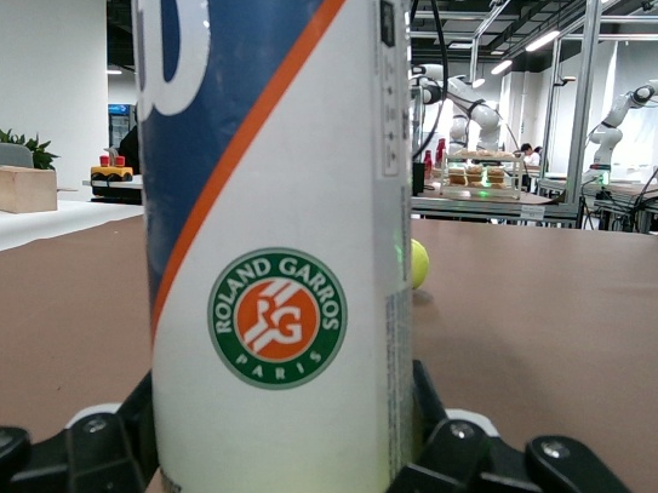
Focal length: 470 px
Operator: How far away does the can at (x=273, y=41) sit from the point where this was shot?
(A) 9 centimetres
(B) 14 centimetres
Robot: A
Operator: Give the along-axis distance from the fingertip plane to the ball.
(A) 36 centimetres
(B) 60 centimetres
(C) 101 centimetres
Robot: A
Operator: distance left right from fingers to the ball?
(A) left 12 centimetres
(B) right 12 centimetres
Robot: B
